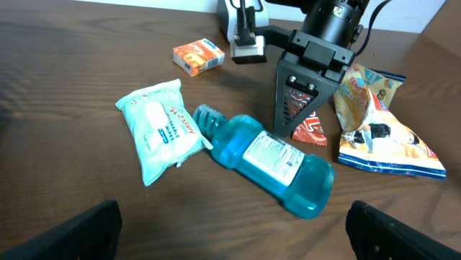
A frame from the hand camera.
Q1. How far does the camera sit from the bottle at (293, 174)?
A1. It's roughly 24.5 cm from the lens.

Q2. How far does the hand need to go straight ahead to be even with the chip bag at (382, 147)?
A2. 19.5 cm forward.

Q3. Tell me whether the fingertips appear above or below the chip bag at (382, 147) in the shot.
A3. In the shot, the fingertips are below the chip bag at (382, 147).

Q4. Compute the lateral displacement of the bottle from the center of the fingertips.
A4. Best guess: 6.5 cm to the right.

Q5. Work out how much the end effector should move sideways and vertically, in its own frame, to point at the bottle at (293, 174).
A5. The alignment correction needed for the bottle at (293, 174) in the gripper frame is 6.5 cm to the right and 7.7 cm down.

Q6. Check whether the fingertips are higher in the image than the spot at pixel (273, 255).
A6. Yes.

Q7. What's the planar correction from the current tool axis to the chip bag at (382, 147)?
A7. You'd move 19.9 cm to the right and 8.3 cm down.

